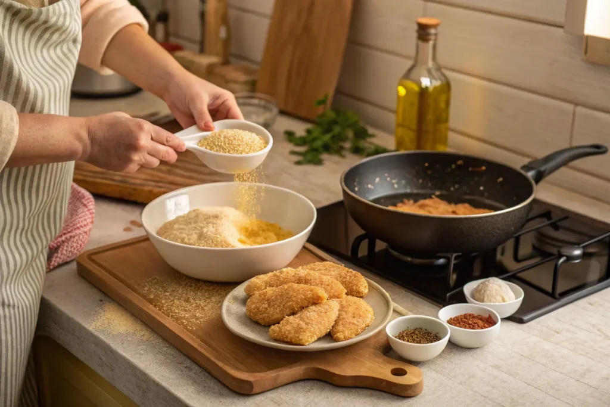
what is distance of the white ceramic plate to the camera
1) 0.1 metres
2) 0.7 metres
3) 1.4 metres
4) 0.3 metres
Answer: 3) 1.4 metres
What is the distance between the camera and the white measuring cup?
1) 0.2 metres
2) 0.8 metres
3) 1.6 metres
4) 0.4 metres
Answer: 3) 1.6 metres
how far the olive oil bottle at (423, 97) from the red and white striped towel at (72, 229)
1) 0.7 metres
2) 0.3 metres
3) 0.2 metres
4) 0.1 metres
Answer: 1) 0.7 metres
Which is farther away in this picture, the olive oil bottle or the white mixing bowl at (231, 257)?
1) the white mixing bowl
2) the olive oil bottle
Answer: 2) the olive oil bottle
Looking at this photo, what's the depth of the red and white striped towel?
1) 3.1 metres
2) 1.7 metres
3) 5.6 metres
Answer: 2) 1.7 metres
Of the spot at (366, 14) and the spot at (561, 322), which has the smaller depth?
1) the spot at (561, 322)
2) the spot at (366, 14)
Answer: 1) the spot at (561, 322)
